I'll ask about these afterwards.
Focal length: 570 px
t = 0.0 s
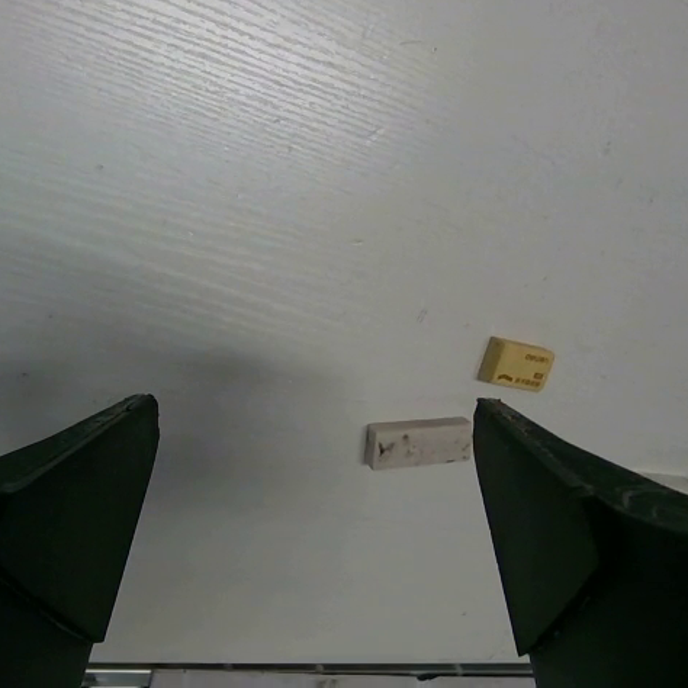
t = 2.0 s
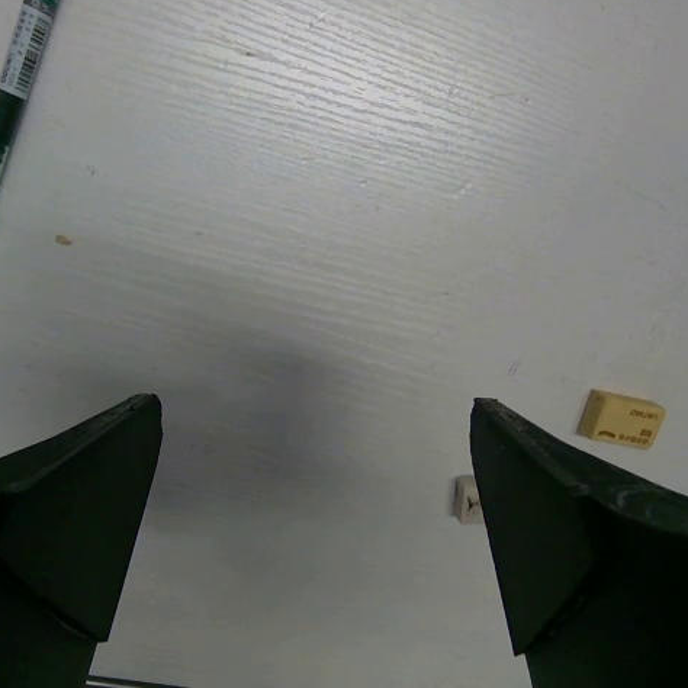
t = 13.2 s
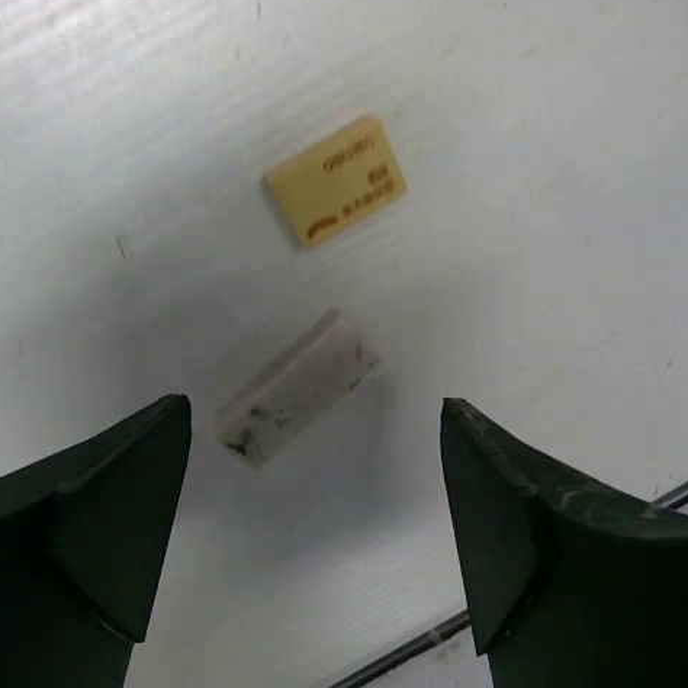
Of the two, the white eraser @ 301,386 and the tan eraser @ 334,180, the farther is the white eraser.
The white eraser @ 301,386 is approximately 22 millimeters in width.
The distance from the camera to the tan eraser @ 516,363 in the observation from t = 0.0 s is 281 millimeters.
